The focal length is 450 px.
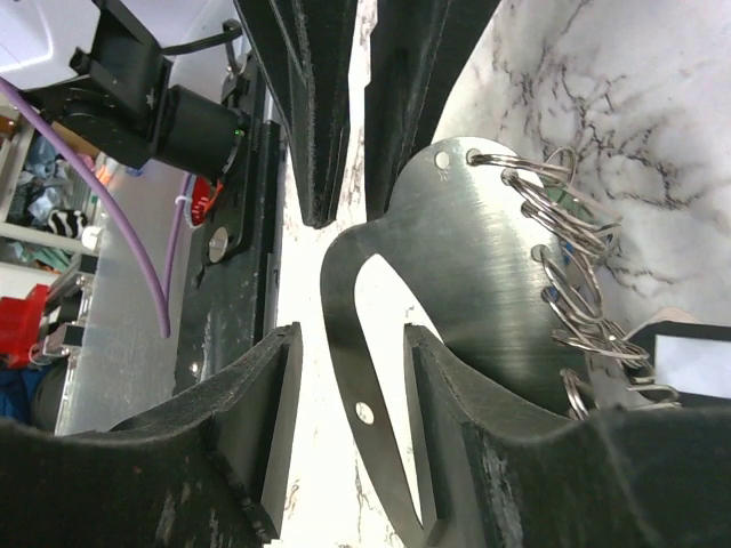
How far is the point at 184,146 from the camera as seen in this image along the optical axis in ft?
1.130

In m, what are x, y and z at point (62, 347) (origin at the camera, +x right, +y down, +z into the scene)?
(-0.469, 0.107, 0.676)

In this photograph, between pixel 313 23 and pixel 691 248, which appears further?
pixel 691 248

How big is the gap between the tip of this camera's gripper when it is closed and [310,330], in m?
0.115

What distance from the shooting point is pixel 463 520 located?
0.070 meters

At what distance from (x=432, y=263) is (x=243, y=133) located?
29.9 centimetres

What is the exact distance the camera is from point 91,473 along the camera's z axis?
0.046m

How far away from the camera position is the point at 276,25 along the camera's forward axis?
124 millimetres

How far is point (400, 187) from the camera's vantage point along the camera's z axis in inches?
4.75

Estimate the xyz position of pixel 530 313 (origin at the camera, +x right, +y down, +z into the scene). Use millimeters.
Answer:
(40, 9, 109)

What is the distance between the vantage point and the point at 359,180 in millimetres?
257

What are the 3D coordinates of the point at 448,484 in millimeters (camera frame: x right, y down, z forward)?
(15, 39, 84)

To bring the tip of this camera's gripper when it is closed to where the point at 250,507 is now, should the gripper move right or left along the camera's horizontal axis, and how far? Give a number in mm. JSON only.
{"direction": "left", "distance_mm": 20}

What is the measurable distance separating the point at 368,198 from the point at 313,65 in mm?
43

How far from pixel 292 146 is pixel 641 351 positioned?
0.381 feet

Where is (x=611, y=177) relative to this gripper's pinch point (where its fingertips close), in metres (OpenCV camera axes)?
(0.089, -0.054, 0.002)

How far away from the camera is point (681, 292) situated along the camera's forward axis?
12.9 centimetres

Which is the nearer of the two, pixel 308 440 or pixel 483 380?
pixel 483 380

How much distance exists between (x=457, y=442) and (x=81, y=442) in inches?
2.08

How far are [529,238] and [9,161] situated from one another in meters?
2.150

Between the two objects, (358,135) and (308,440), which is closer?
(308,440)

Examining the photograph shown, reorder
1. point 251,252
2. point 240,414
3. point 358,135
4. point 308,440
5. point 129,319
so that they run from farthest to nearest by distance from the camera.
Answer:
1. point 129,319
2. point 251,252
3. point 358,135
4. point 308,440
5. point 240,414

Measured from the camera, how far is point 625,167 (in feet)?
0.489

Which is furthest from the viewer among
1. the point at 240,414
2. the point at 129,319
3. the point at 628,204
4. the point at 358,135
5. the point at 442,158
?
the point at 129,319

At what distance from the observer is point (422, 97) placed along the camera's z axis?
0.107 metres

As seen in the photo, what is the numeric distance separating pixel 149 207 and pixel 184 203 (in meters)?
0.133

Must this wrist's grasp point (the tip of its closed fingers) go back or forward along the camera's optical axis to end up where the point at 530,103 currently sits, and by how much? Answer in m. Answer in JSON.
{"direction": "forward", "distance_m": 0.033}
